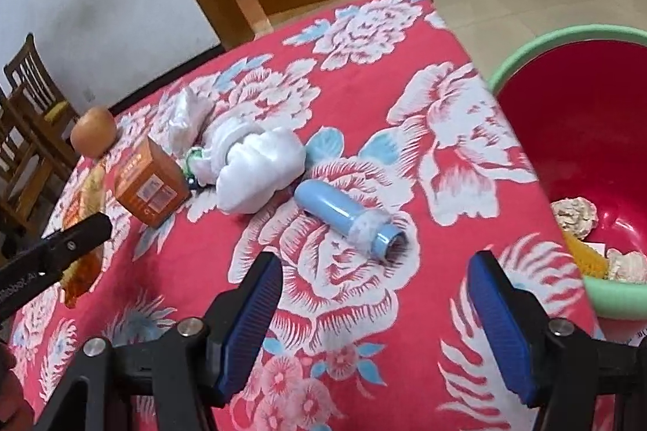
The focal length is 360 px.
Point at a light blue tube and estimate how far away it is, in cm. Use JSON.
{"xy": [315, 196], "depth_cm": 18.2}
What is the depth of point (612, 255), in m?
0.34
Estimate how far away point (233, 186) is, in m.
0.20
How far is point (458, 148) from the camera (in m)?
0.20
